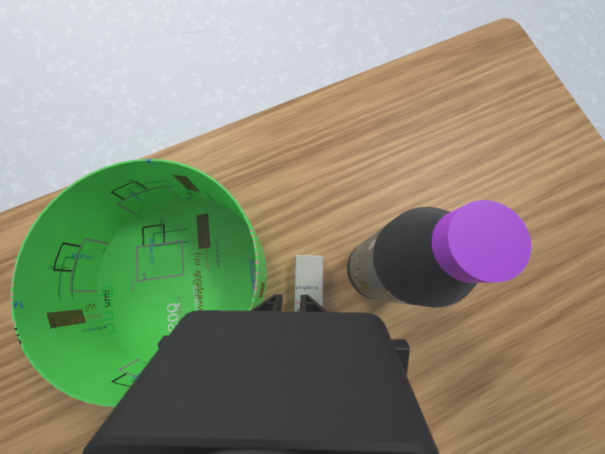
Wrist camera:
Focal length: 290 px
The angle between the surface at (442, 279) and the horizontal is 67°.
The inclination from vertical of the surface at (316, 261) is 90°.
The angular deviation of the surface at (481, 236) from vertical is 90°.
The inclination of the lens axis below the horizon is 78°.
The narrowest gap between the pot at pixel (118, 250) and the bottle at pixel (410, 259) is 6.8 cm.
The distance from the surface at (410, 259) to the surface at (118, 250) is 24.2 cm.
